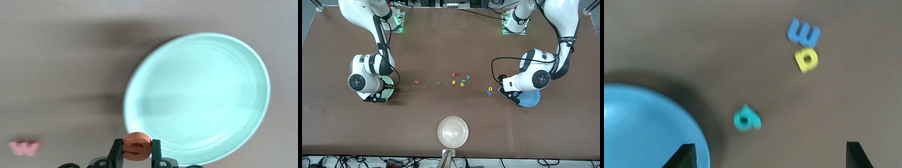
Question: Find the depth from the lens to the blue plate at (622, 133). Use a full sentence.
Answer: The range from the camera to the blue plate at (622, 133) is 291 millimeters.

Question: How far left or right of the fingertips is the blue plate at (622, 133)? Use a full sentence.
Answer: With respect to the gripper tips, the lateral displacement of the blue plate at (622, 133) is 182 millimeters to the left.

